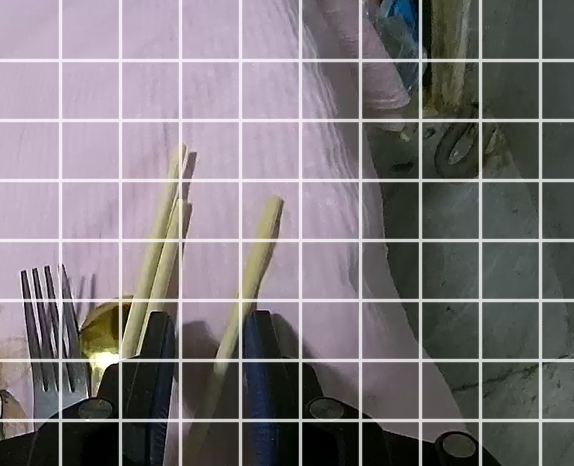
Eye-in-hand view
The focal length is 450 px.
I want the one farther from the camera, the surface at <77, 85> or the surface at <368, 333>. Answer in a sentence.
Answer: The surface at <77, 85> is further away.
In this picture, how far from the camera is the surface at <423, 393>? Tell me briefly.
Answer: 125 millimeters, roughly.
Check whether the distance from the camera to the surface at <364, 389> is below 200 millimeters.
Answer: yep
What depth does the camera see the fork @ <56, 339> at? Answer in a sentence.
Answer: The depth is 134 millimeters.
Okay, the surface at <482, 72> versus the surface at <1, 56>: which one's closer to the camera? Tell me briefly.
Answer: The surface at <1, 56>.
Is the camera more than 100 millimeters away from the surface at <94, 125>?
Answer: yep
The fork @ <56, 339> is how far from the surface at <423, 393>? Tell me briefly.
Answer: Straight line: 121 millimeters.
